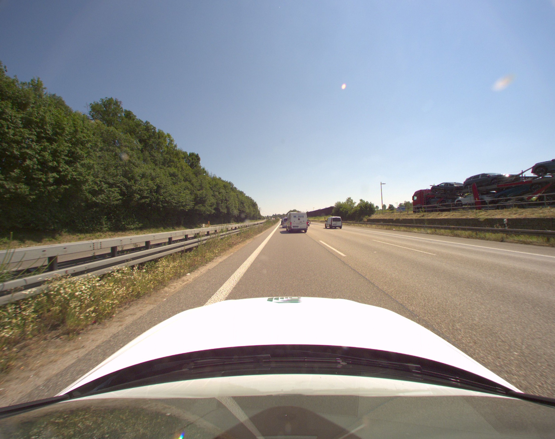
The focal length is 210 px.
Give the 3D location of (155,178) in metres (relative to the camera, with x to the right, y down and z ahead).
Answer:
(-25.13, -7.84, 41.60)

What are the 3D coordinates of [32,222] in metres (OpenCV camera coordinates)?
(-26.09, 0.46, 21.81)

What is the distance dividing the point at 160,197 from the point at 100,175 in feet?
36.4

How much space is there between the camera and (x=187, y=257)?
288 inches

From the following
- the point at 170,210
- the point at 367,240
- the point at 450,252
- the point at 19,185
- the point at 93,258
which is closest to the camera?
the point at 93,258

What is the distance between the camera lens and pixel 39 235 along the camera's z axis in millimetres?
22442

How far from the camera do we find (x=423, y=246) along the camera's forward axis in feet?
35.6

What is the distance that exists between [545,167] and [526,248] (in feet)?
43.2

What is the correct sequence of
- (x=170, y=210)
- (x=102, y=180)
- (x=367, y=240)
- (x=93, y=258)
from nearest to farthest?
1. (x=93, y=258)
2. (x=367, y=240)
3. (x=102, y=180)
4. (x=170, y=210)

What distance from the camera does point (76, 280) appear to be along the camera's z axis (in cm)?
341

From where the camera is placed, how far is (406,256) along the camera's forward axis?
8294mm

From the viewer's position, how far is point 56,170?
22.3 m

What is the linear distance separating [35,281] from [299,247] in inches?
366

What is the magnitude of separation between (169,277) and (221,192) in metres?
75.6

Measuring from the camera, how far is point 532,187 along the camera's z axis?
17358 millimetres

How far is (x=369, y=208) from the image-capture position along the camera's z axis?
45.2 meters

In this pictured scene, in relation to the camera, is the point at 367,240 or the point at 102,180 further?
the point at 102,180

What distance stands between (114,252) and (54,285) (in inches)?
109

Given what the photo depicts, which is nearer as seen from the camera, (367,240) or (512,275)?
(512,275)

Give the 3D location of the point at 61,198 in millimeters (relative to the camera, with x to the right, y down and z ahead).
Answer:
(-23490, -2095, 22203)

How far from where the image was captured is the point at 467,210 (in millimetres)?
23195

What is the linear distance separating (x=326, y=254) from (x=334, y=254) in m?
0.34

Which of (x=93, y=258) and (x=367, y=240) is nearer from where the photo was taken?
(x=93, y=258)
